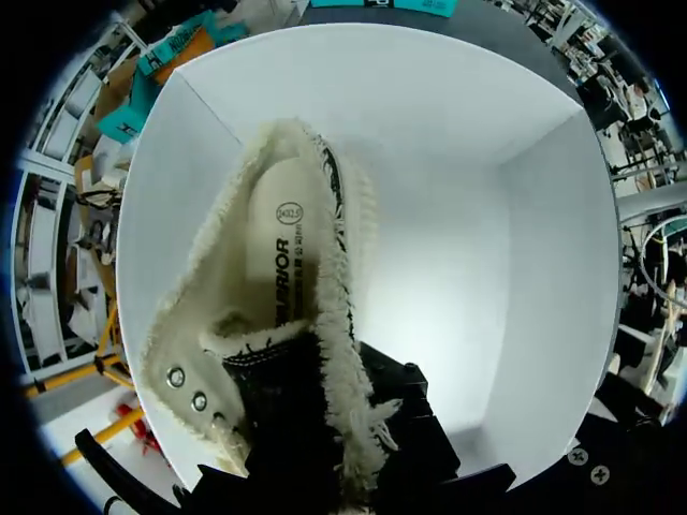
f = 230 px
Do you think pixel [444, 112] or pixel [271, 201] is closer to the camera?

pixel [271, 201]

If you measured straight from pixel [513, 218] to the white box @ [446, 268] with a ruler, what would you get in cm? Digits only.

10.8

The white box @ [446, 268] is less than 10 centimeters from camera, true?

No

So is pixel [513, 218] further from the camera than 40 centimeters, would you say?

No

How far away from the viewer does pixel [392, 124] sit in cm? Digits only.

20.5

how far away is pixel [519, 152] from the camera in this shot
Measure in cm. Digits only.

20.6

